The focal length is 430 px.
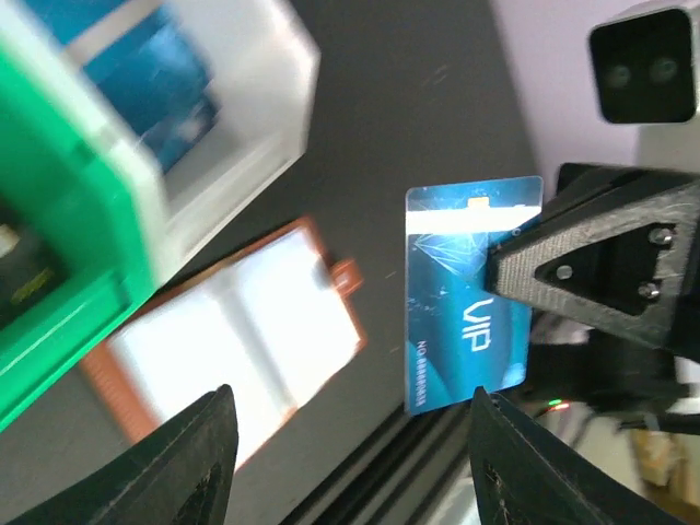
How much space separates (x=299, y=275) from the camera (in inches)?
10.88

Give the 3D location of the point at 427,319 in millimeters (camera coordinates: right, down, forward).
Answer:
(26, 19, 148)

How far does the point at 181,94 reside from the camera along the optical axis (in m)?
0.227

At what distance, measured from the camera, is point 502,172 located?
21.35 inches

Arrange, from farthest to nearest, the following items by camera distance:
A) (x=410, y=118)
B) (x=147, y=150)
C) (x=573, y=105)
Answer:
(x=573, y=105), (x=410, y=118), (x=147, y=150)

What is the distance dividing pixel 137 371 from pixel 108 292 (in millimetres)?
52

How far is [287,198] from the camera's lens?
292 millimetres

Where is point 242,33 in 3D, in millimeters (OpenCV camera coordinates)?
(-54, -116, 214)

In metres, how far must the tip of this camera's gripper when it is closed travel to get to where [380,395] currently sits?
0.242

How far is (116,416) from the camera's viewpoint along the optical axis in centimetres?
19.8

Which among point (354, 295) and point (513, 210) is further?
point (354, 295)

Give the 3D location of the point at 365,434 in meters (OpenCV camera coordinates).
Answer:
(0.011, 0.123, 0.312)

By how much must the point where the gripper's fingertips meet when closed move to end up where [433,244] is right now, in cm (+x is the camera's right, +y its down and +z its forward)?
(2.6, -4.0, 4.4)

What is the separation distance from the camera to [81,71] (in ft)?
0.618

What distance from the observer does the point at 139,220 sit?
0.154 metres

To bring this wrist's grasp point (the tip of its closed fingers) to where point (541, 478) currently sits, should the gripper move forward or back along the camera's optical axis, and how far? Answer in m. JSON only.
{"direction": "back", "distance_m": 0.036}

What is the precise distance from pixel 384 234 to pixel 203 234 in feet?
0.598

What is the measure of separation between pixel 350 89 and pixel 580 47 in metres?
0.455

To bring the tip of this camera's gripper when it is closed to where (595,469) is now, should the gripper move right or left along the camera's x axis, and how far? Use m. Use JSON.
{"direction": "right", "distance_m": 0.034}

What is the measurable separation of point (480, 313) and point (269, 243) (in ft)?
0.497

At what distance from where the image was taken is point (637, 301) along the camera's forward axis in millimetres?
159

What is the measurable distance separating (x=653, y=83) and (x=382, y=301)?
227 millimetres

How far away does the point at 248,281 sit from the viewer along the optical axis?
249mm

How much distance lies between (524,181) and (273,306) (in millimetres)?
164

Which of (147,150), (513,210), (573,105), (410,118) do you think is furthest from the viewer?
(573,105)

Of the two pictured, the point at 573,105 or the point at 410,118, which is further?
the point at 573,105

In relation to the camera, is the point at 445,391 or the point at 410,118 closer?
the point at 445,391
